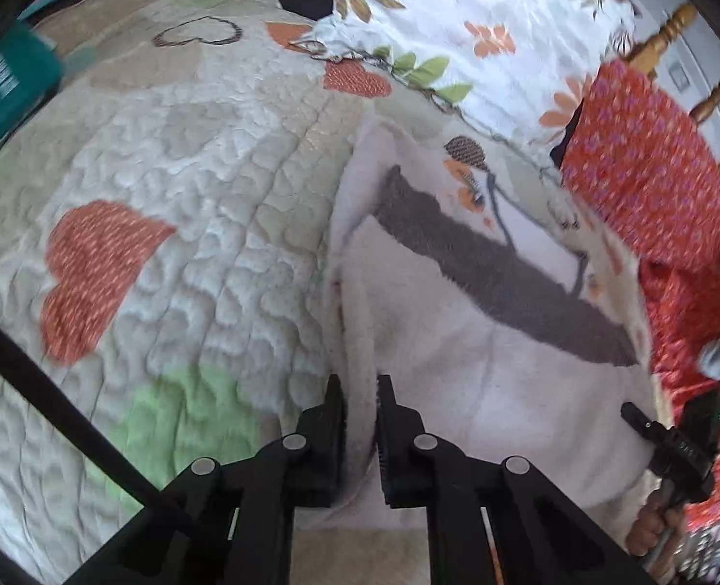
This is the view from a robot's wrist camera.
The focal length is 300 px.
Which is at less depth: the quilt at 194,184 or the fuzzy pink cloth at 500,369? quilt
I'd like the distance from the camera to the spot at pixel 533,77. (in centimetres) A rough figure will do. 28
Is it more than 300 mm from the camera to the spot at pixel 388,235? Nope.
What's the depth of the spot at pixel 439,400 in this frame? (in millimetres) 158
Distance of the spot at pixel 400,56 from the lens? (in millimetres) 288
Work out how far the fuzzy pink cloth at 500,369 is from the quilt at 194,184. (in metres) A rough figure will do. 0.23
